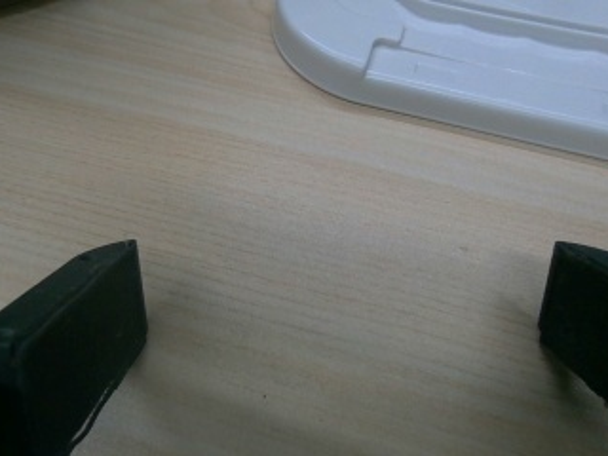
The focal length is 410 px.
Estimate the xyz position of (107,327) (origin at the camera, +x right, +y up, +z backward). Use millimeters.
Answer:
(-32, -16, -67)

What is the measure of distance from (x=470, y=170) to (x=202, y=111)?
0.269ft

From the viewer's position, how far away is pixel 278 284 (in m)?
0.102

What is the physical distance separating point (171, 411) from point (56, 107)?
0.100m

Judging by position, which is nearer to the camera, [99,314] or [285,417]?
[99,314]

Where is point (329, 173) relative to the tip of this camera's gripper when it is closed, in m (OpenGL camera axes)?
(-0.002, 0.022, -0.005)

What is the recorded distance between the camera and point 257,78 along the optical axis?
0.134m

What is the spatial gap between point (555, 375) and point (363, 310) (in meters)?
0.045

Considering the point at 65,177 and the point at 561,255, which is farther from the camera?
the point at 65,177

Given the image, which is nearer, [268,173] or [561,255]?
[561,255]

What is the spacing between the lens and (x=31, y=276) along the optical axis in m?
0.103

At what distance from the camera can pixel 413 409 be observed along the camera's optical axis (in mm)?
89

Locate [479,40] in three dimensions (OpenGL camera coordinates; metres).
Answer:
(0.056, 0.059, -0.130)

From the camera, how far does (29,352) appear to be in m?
0.051

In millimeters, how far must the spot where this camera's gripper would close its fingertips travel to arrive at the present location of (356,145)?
33

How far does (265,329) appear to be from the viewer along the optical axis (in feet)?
0.318

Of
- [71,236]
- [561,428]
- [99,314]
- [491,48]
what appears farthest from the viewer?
[491,48]

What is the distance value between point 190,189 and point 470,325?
0.080 metres

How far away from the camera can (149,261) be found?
0.105m

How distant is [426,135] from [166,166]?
7.7 cm

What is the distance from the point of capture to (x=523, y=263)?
0.344 ft

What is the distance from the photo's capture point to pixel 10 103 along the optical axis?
0.425 ft

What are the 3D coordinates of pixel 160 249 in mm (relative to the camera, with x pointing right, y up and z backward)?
(-37, -6, -106)

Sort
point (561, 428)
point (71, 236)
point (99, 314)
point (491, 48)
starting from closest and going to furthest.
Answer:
point (99, 314) < point (561, 428) < point (71, 236) < point (491, 48)

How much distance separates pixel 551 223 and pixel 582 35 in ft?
0.214

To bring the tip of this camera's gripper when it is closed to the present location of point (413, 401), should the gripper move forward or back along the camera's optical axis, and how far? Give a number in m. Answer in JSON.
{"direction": "back", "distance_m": 0.023}

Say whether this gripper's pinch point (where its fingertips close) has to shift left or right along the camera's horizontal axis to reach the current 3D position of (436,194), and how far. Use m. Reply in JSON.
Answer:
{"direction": "right", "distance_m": 0.027}
